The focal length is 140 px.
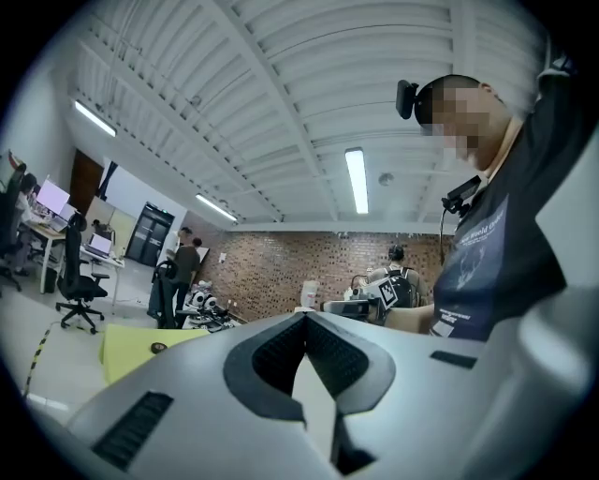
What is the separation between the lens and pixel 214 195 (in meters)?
3.323

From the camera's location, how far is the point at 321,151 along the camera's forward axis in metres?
1.761

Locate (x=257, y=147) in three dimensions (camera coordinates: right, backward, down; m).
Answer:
(-0.657, -1.845, -1.413)

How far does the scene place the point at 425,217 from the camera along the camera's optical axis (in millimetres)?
2301

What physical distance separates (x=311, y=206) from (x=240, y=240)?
97.45 inches

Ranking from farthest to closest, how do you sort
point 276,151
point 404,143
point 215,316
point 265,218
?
point 265,218, point 215,316, point 276,151, point 404,143

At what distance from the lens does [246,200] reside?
337.2 centimetres

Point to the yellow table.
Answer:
(125,347)

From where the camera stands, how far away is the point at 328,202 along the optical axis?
8.215 feet

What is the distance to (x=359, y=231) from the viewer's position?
2.756 metres

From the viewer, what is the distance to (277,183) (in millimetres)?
2445

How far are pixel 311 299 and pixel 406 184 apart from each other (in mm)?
2544

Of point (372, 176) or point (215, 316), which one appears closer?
point (372, 176)

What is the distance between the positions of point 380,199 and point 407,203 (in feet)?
1.821

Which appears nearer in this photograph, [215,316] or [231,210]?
[215,316]

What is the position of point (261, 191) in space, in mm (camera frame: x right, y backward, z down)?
(-881, -2952, -1104)

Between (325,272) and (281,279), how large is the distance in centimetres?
101.4

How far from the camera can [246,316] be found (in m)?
3.093
